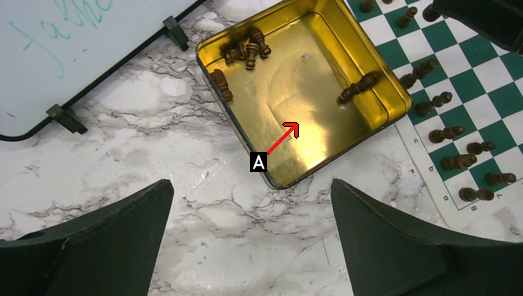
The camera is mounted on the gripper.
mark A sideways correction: 4.6 centimeters right.
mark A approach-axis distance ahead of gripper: 14.5 centimeters.
